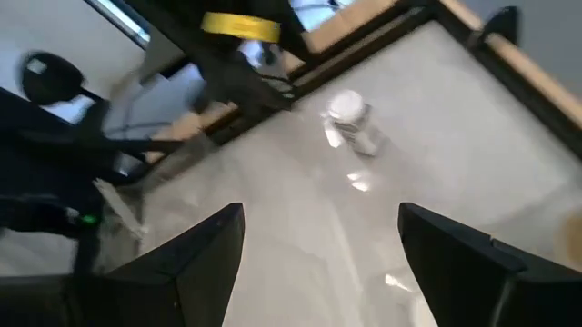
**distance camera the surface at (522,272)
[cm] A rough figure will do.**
About 6cm.

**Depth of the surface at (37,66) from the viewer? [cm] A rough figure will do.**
About 170cm.

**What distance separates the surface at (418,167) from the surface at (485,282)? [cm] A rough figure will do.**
About 37cm.

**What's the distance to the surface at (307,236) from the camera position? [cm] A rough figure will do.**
About 45cm.

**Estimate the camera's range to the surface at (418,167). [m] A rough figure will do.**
About 0.41m.

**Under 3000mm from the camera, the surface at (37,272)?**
Yes.

